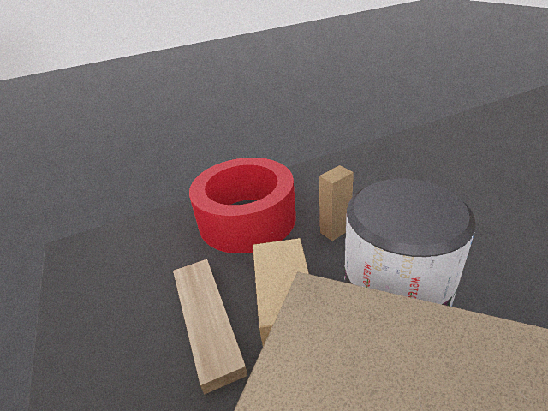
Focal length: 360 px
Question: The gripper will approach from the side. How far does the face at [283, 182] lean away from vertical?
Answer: ~90 degrees

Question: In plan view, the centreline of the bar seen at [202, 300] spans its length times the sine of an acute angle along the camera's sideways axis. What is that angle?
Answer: ~18 degrees

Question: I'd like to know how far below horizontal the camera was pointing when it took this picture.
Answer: ~36 degrees

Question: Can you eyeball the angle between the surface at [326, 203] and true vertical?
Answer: ~0 degrees

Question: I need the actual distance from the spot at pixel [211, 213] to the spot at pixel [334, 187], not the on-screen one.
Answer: ~4.5 inches

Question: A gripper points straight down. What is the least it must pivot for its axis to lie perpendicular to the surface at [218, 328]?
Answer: ~0 degrees

